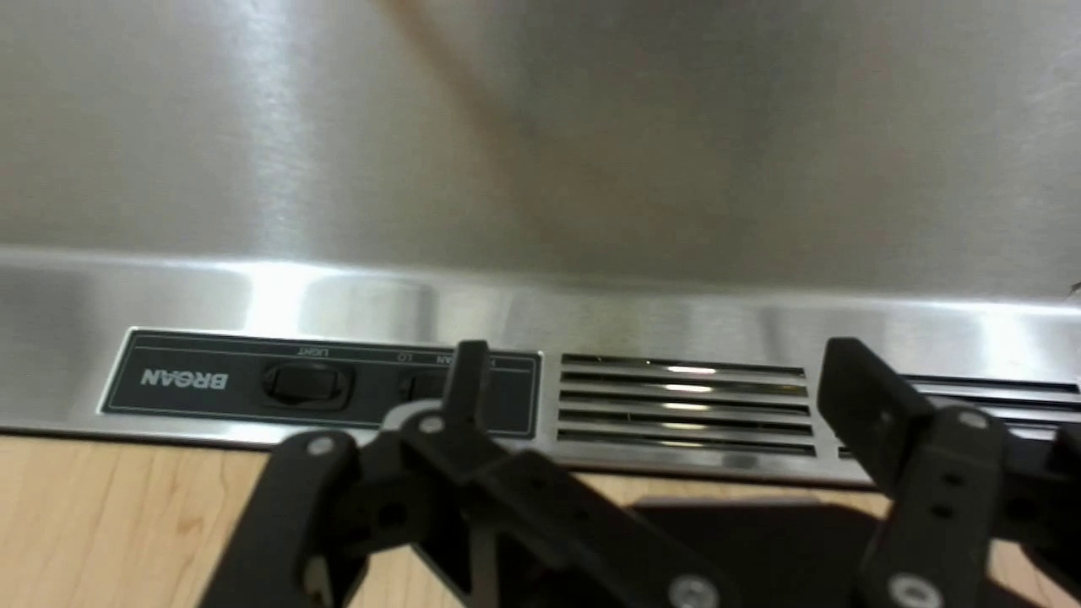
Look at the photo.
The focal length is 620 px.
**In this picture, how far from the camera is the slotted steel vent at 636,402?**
8.0 inches

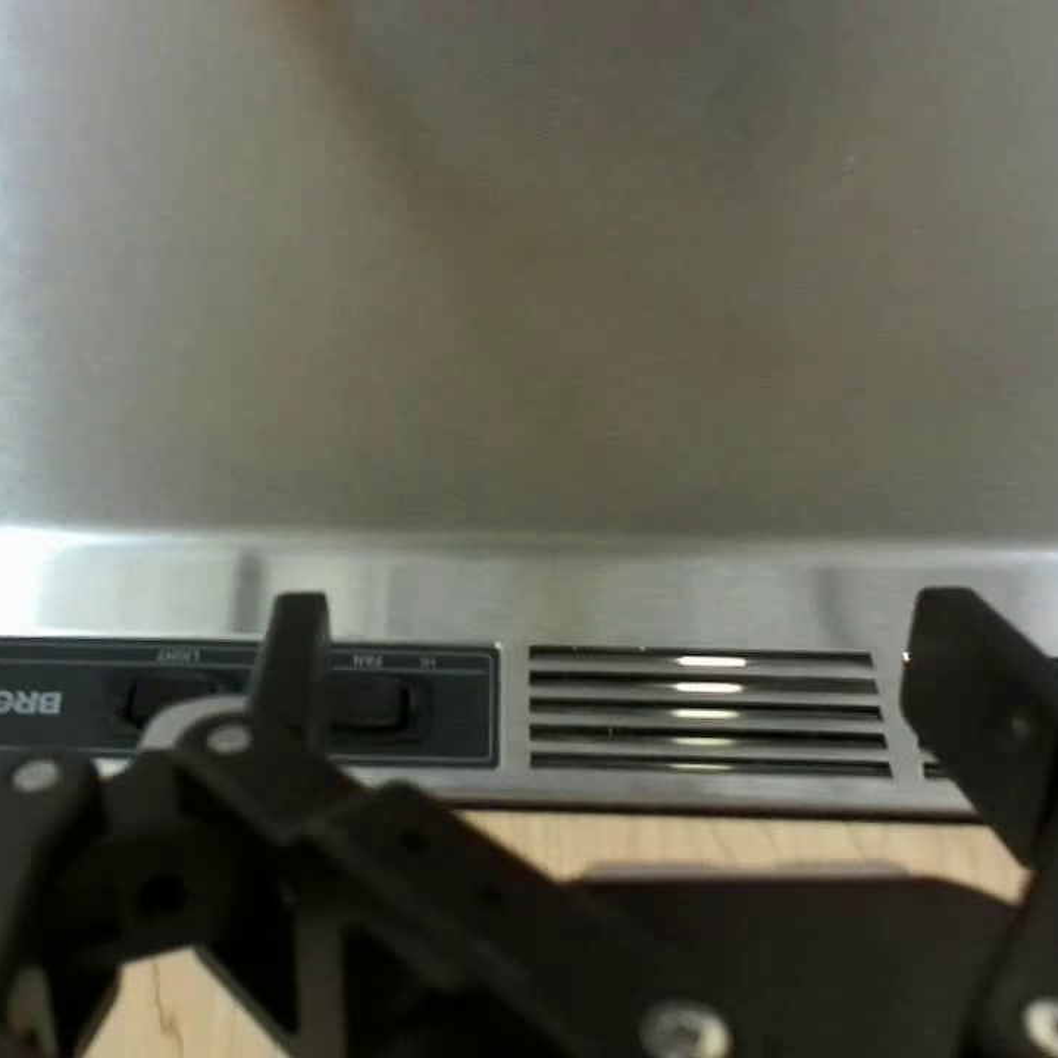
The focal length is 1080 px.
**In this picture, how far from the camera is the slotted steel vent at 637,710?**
10.0 inches

